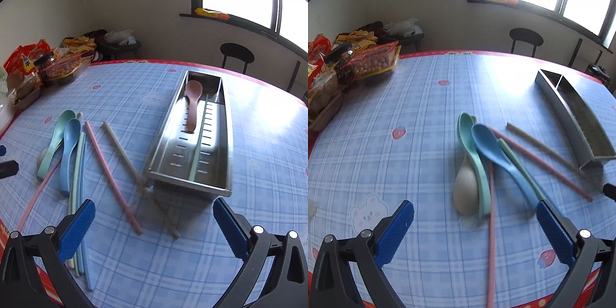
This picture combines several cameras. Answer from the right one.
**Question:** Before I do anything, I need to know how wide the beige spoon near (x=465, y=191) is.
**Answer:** About 2.9 centimetres.

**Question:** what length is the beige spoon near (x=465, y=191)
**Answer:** About 7.9 centimetres.

